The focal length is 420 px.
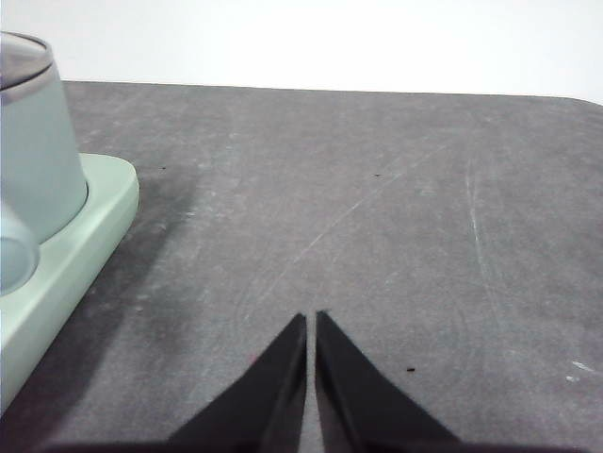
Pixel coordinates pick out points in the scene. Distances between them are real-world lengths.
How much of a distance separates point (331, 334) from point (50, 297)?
18.0 cm

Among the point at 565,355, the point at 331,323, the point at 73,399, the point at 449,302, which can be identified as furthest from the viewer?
the point at 449,302

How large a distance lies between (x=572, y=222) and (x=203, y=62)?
568mm

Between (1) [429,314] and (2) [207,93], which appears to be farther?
(2) [207,93]

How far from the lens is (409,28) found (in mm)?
645

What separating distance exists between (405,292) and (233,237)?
0.15m

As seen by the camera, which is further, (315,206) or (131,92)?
(131,92)

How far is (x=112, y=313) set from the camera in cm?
28.0

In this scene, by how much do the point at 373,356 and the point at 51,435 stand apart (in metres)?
0.18

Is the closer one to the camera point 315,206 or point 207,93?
point 315,206

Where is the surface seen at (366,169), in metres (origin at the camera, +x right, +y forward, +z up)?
(0.062, 0.466, 0.061)

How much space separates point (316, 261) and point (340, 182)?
0.13 metres

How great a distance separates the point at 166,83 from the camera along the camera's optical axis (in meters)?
0.70

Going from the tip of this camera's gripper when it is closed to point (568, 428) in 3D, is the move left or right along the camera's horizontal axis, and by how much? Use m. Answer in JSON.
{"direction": "right", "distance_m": 0.136}

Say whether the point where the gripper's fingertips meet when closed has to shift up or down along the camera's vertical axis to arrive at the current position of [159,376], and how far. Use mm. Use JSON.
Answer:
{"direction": "down", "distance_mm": 56}

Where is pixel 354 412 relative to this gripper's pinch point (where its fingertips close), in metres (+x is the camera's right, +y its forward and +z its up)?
(0.007, -0.050, -0.003)

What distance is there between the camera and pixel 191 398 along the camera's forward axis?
23.1cm

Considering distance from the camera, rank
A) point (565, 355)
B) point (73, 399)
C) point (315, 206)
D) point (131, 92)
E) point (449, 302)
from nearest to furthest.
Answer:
point (73, 399)
point (565, 355)
point (449, 302)
point (315, 206)
point (131, 92)

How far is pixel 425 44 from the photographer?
0.66 metres

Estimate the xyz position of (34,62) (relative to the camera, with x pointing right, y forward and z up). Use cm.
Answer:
(-14.9, 23.0, 8.8)

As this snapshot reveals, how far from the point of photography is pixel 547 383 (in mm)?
247

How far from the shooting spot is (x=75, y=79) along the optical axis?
2.310 feet

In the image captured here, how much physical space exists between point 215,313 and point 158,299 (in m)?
0.04

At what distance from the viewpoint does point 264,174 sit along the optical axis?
1.477 feet

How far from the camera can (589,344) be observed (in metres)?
0.27

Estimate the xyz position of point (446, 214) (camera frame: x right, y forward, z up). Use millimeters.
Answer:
(127, 395, 10)

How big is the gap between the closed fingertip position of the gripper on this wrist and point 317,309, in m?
0.17
